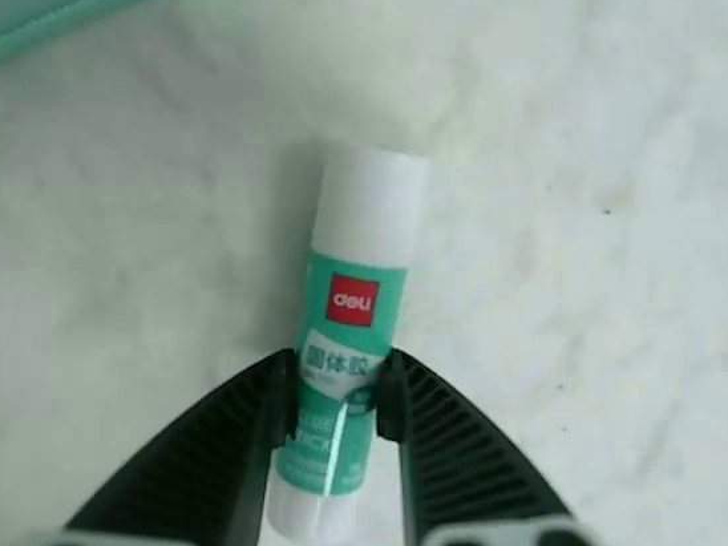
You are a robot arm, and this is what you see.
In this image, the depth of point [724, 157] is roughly 15.2 centimeters.
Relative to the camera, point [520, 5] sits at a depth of 14.0 centimeters.
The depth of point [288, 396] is 12.4 centimeters.
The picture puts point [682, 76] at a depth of 14.6 centimeters.
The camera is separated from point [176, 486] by 9.0 centimeters.
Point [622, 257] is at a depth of 15.6 centimeters.
